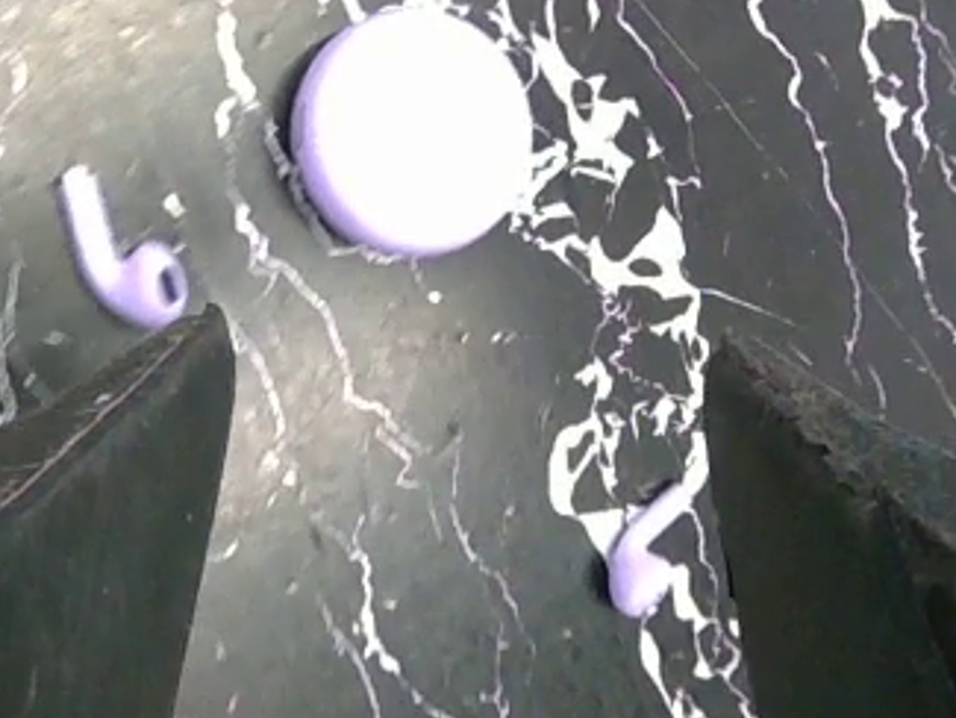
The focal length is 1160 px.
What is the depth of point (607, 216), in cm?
26.8
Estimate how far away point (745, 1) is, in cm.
29.0
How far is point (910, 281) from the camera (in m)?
0.319
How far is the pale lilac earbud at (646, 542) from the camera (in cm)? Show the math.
Real size ≈ 2.8 cm
Opposite edges: (629, 616), (658, 496)
Size in the image = √((658 − 629)² + (616 − 496)²) = 123 px
Distance from the camera = focal length × real size / size in the image = 1160 × 2.8 / 123 = 26.4 cm
